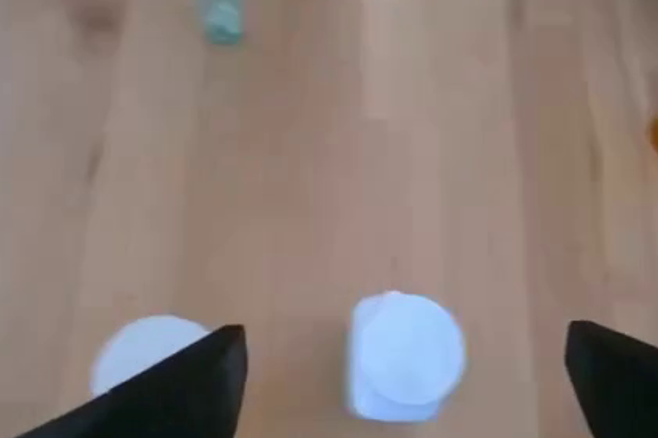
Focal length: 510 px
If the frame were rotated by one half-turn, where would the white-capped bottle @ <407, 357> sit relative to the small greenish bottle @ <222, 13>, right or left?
left
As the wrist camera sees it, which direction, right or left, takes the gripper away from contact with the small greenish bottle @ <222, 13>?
right
